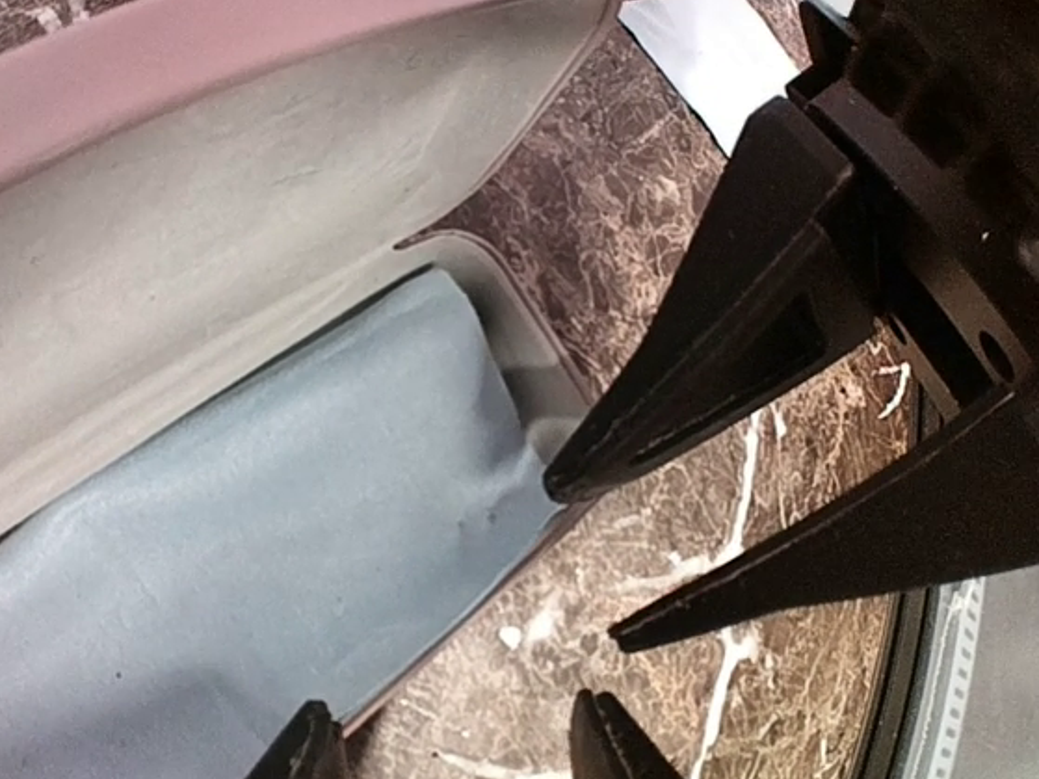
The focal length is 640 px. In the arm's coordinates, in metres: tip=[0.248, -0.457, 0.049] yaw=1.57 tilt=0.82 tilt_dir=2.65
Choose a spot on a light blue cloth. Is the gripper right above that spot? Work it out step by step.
Light blue cloth: pixel (281, 551)
Where the gripper would land: (401, 696)
Offset right in the image ~ -0.024 m
Offset up in the image ~ 0.029 m
Image right, in the arm's axes = (cos(yaw), sin(yaw)) = (cos(1.57), sin(1.57)) = (0.001, 1.000)
Image up, in the arm's axes = (-sin(yaw), cos(yaw)) = (-1.000, 0.001)
Move = offset right * image right + offset up * image up = -0.024 * (0.001, 1.000) + 0.029 * (-1.000, 0.001) = (-0.029, -0.024) m
New position = tip + move = (0.248, -0.457) + (-0.029, -0.024) = (0.219, -0.481) m
Length of the move = sqrt((-0.029)**2 + (-0.024)**2) = 0.038 m
Lined up (within 0.02 m)? 0.038 >= 0.02, so no
